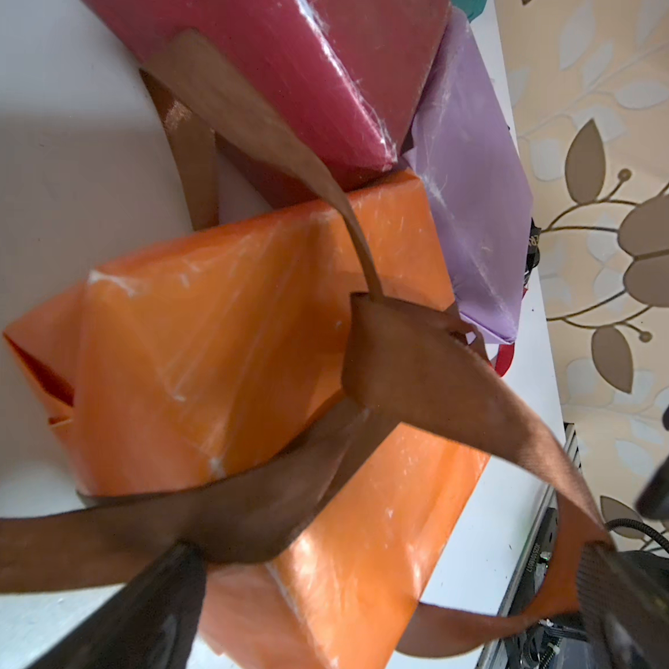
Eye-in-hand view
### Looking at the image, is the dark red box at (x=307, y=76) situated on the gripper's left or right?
left

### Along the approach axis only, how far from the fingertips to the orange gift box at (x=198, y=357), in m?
about 0.012 metres

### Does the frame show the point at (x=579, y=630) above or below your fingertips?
below

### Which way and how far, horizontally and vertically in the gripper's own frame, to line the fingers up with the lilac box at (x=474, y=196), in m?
right 0.045 metres, up 0.061 metres

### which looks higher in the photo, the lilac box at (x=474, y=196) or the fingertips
the lilac box at (x=474, y=196)

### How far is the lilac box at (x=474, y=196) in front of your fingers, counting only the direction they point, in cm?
about 15.7 centimetres

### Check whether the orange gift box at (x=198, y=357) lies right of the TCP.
no

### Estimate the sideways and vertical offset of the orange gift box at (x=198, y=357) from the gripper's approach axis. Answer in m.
left 0.042 metres, up 0.047 metres

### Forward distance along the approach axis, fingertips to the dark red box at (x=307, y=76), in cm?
about 9.7 centimetres

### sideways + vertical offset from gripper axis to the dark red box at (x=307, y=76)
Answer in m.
left 0.029 metres, up 0.105 metres

